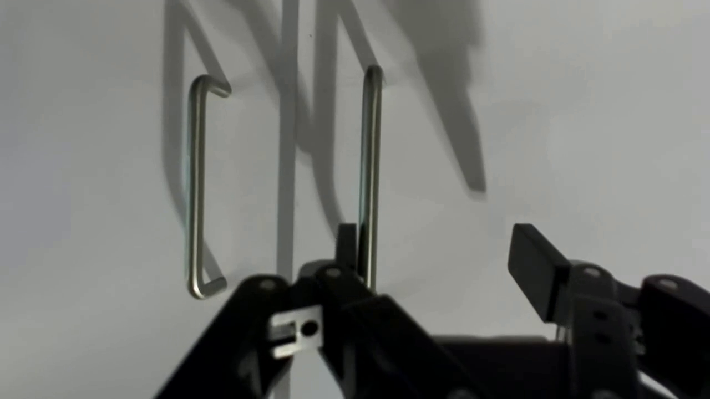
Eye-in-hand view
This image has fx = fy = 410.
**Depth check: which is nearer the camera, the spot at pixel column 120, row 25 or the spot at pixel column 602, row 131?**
The nearer one is the spot at pixel column 602, row 131.

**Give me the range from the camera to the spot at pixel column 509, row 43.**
Estimated at 17.8 cm.

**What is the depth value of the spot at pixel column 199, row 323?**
It's about 20.2 cm away.

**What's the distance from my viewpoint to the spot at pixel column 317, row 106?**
I'd say 19.1 cm.

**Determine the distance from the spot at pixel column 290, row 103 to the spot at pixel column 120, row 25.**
10.0 cm or so.

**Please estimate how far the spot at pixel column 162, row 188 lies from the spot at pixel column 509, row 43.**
I get 17.8 cm.

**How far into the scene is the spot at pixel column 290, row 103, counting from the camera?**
Approximately 19.3 cm.

